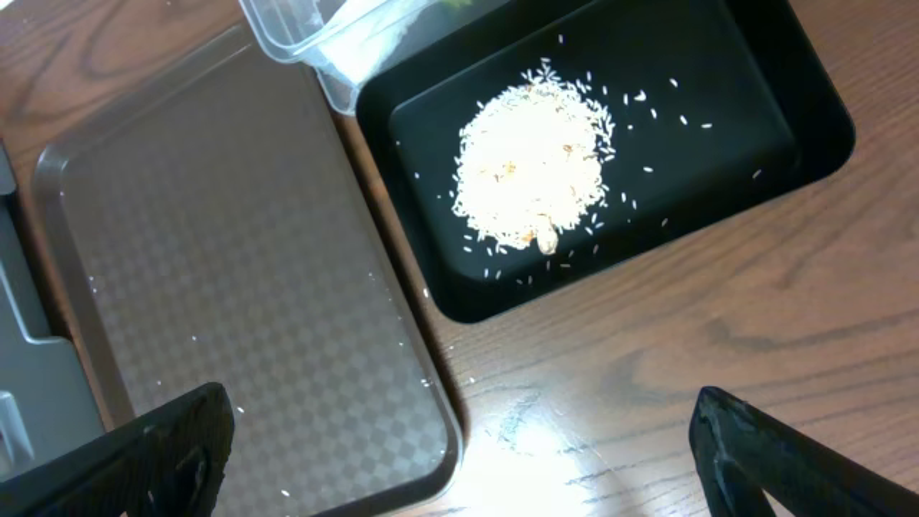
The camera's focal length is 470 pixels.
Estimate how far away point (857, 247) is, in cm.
29.5
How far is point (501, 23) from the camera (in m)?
0.329
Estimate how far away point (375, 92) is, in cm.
34.4
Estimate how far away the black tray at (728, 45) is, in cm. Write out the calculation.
Physical size ≈ 27.6 cm
Opposite edges: (394, 204), (803, 33)
Size in pixels = sqrt((803 - 394)^2 + (204 - 33)^2) = 443 px
Distance from the camera = focal length * physical size / size in pixels = 470 * 27.6 / 443 = 29.3 cm
